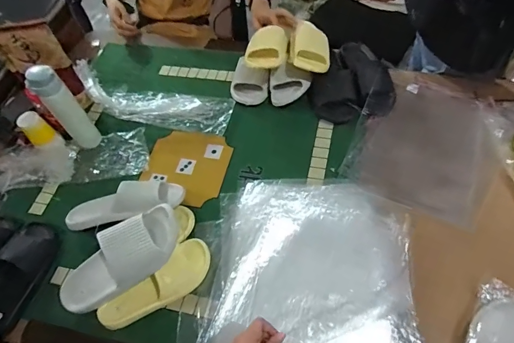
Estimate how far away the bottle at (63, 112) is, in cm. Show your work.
Edges: (29, 68), (99, 145)
True size: about 26.0 cm
Apparent size = sqrt((99 - 29)^2 + (145 - 68)^2) = 104 px
Focal length: about 350 px
Depth = focal length * true size / apparent size = 350 * 26.0 / 104 = 87.5 cm
